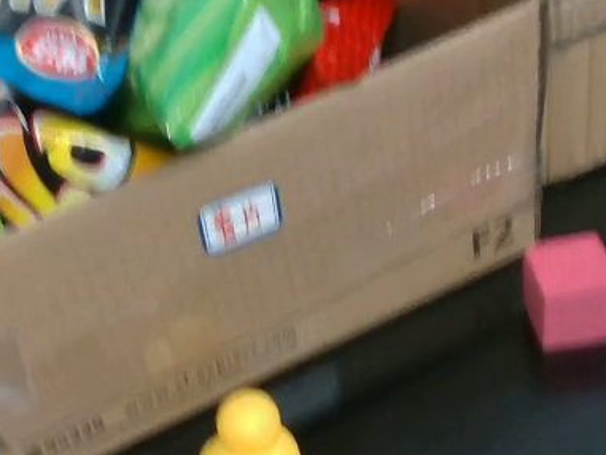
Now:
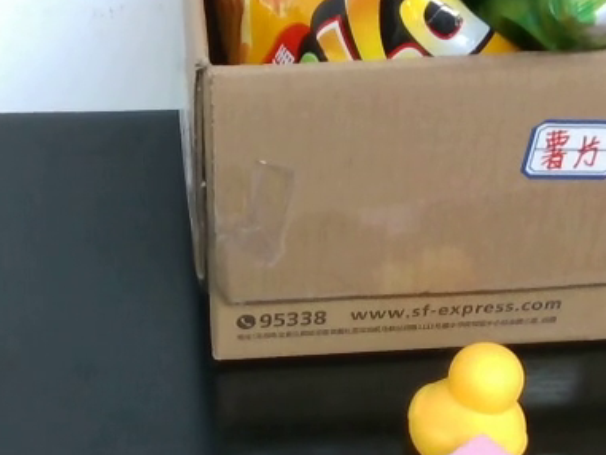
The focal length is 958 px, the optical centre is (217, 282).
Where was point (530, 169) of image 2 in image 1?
[212, 249]
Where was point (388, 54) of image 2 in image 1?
[56, 201]
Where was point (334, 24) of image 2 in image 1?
[1, 190]
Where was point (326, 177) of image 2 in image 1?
[43, 321]
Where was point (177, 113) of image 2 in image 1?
out of view
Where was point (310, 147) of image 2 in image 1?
[17, 305]
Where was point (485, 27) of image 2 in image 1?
[127, 148]
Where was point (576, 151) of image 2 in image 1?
[242, 220]
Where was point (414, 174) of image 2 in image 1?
[117, 289]
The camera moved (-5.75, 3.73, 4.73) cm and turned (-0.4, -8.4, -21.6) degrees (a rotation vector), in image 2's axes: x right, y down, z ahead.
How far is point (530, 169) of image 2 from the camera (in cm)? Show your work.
Same point in image 1: (212, 249)
Lens distortion: small
Without the rotation = (212, 249) rotated by (0.4, 8.4, 21.6) degrees = (364, 269)
Shift in x = 364 - 530 = -166 px
Pixels from centre = 364 - 217 = 147 px
Depth = (focal length * move right - pixels from centre * move ahead) / shift = (958 * (-5.75) - 147 * 4.73) / (-166) = (-5508.5 - 695.31) / (-166) = -6203.81 / (-166) = 37.4 cm
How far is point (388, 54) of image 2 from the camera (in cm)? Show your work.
Same point in image 1: (56, 201)
Lens distortion: small
Without the rotation = (56, 201) rotated by (0.4, 8.4, 21.6) degrees = (236, 168)
Shift in x = 236 - 388 = -152 px
Pixels from centre = 236 - 217 = 19 px
Depth = (focal length * move right - pixels from centre * move ahead) / shift = (958 * (-5.75) - 19 * 4.73) / (-152) = (-5508.5 - 89.87) / (-152) = -5598.37 / (-152) = 36.8 cm
